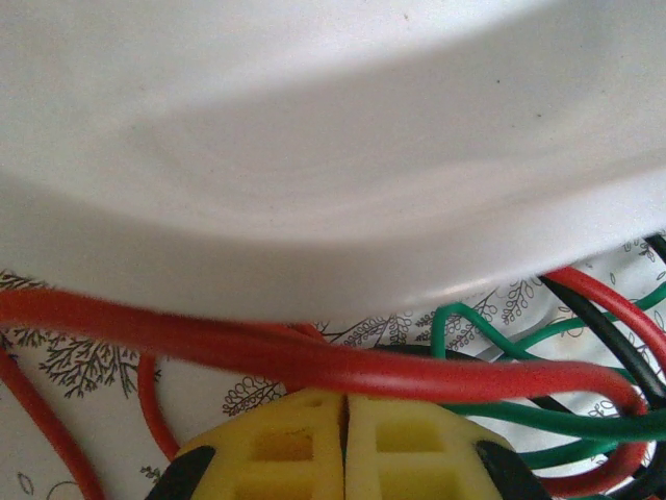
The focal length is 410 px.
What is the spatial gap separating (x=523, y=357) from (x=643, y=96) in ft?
0.278

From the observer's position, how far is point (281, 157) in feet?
0.314

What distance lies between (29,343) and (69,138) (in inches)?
1.74

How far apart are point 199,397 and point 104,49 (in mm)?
79

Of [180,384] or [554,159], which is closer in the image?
[180,384]

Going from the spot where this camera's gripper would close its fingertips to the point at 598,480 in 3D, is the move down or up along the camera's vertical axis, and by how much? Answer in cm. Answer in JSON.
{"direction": "down", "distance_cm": 1.7}

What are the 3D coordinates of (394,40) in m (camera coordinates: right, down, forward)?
(0.015, -0.052, 0.100)

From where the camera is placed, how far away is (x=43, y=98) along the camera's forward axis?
8.6 cm

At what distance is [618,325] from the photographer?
0.106 meters

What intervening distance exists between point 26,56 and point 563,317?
143mm

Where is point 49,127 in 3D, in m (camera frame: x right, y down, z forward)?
(-0.062, -0.026, 0.086)

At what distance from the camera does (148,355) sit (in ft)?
0.289

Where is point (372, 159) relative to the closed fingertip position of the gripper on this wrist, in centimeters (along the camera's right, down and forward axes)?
(0.7, -5.7, 0.6)

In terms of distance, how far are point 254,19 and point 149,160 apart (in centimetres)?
4.0

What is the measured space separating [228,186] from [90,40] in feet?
0.141

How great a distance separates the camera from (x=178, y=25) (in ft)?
0.292

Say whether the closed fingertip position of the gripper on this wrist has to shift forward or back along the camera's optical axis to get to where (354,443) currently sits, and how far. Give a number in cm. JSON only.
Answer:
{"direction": "back", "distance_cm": 3.0}

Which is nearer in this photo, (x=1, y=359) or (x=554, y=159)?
(x=1, y=359)

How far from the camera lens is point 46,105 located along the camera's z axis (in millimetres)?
86

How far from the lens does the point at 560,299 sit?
0.099 metres

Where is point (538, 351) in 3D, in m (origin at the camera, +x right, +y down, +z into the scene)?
(0.054, 0.027, 0.107)

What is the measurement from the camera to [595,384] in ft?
0.219

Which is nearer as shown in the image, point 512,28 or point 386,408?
point 386,408

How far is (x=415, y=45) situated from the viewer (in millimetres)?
102

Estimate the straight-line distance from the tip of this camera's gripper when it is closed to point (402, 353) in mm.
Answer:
17
